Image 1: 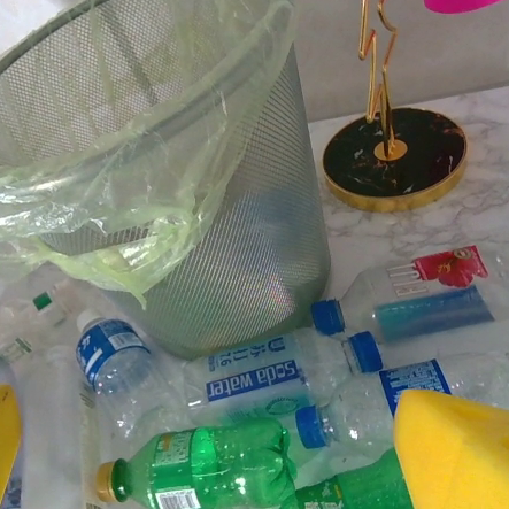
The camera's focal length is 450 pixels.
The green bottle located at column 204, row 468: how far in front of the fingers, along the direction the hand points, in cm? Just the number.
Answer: 15.8
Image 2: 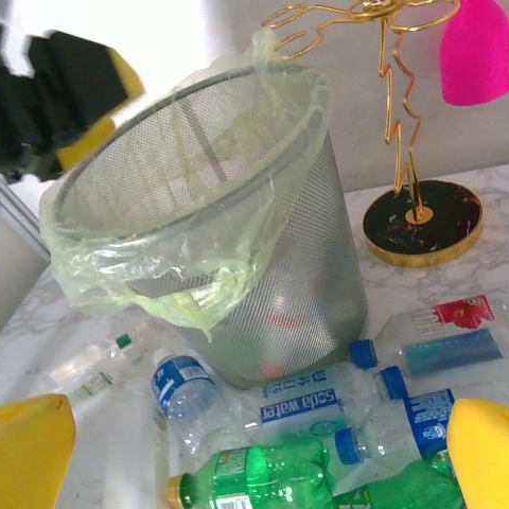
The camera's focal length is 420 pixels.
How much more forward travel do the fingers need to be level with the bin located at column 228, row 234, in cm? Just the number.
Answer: 18.6
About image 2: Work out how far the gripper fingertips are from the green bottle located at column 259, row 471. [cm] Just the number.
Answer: 31.3
